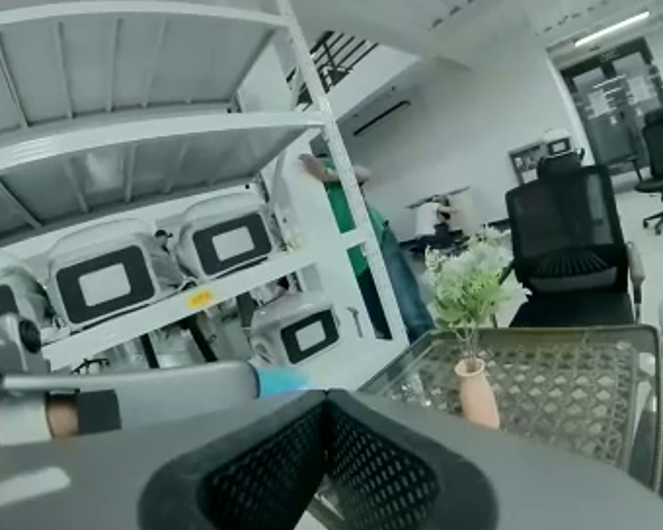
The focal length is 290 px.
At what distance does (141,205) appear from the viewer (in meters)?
1.096

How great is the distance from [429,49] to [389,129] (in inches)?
73.40

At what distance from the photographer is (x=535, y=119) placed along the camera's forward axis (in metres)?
3.252

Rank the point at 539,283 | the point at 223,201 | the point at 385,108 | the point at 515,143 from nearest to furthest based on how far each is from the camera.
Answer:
1. the point at 223,201
2. the point at 539,283
3. the point at 515,143
4. the point at 385,108

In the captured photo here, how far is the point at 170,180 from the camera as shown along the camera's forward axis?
1031 mm

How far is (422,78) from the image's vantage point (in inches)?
158.13

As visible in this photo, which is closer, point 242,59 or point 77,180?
point 77,180

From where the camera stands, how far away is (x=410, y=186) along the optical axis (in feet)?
15.462

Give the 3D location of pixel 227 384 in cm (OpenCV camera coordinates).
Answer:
(-4.3, 5.1, 11.6)

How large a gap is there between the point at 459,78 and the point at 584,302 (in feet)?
13.249

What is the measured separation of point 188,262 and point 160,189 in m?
0.492

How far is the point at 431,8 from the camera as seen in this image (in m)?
2.390

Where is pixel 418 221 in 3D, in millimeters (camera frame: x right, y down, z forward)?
(1155, -580, 3802)

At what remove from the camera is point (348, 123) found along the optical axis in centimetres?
495.5

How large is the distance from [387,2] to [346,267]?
263.3 cm

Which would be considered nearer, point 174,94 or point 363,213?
point 363,213

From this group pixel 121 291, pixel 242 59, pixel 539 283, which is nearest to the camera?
pixel 121 291

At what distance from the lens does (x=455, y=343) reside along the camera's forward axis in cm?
79.8

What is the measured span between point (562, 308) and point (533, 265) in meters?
0.229

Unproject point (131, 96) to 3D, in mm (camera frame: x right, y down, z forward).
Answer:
(-850, -705, 995)

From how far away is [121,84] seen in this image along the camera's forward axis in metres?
0.895

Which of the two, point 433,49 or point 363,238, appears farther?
point 433,49

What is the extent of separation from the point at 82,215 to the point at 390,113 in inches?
185.83
